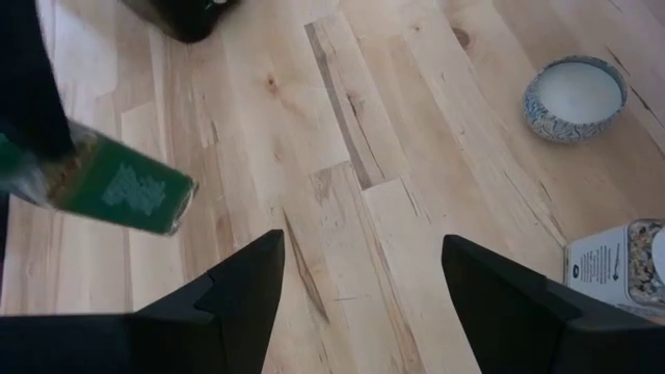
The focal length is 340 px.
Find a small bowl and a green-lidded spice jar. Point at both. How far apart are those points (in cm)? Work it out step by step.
Small bowl: at (580, 119), depth ≈ 23.4 cm
Green-lidded spice jar: at (109, 185), depth ≈ 16.9 cm
Offset in the image plane ≈ 29.0 cm
Depth offset = 23.4 - 16.9 = 6.5 cm
Straight-line distance = sqrt(offset in the image plane^2 + depth offset^2) = sqrt(29.0^2 + 6.5^2) = 29.7 cm
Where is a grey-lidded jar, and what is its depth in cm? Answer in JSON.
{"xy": [615, 259], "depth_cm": 17.4}
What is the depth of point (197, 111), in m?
0.34
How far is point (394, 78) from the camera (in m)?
0.31
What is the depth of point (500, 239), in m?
0.25
